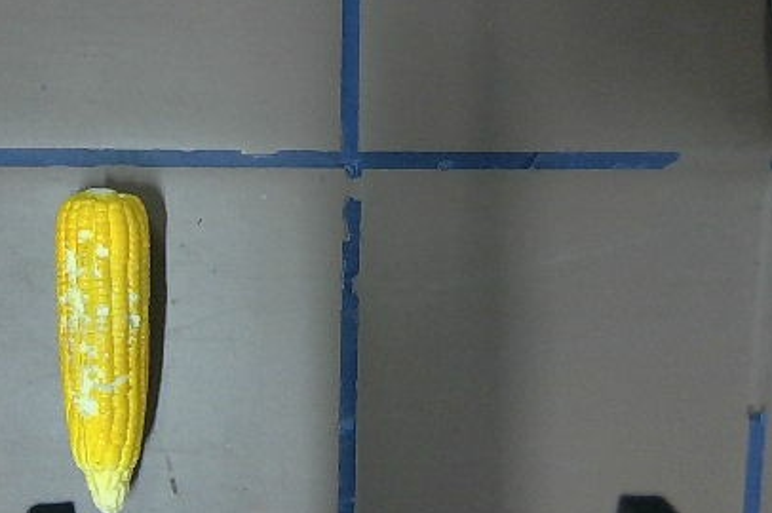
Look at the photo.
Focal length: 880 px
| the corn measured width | 0.05 metres. |
